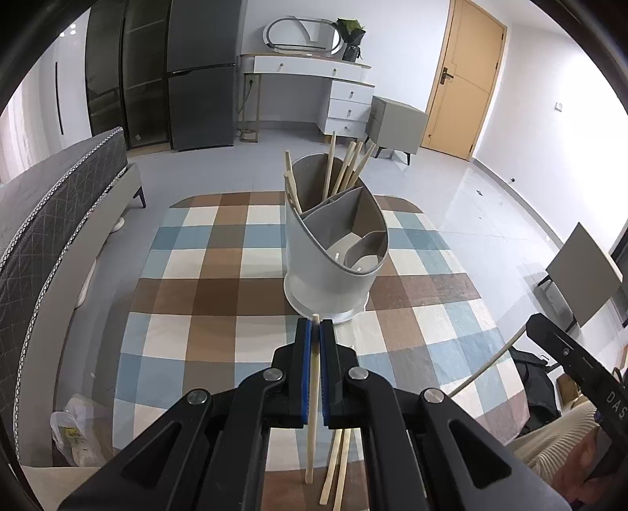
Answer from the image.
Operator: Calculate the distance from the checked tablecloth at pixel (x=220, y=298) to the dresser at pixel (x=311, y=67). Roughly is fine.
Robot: 1.69 m
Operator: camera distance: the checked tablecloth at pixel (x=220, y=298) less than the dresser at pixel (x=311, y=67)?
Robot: yes
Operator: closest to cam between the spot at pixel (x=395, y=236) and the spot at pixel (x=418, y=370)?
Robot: the spot at pixel (x=418, y=370)
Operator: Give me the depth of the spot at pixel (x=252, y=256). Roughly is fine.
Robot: 0.36 m
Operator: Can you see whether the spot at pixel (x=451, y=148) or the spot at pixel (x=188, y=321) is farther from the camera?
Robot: the spot at pixel (x=451, y=148)
